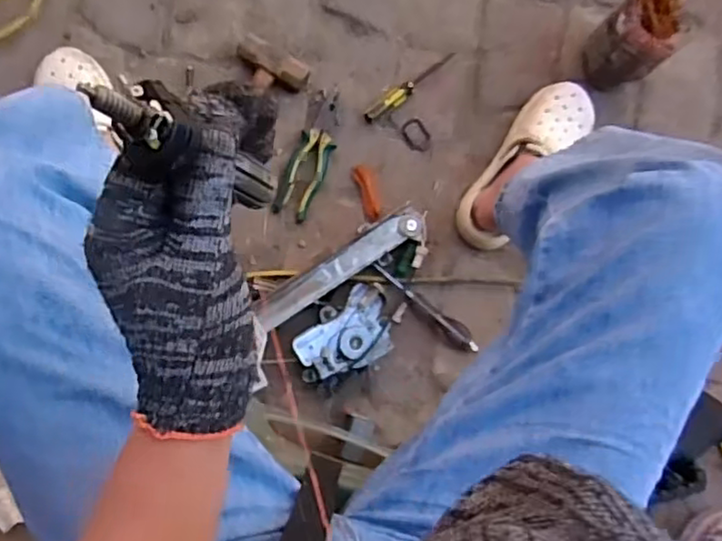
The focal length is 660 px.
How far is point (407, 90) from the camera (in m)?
0.926
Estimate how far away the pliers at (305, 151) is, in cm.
93.0
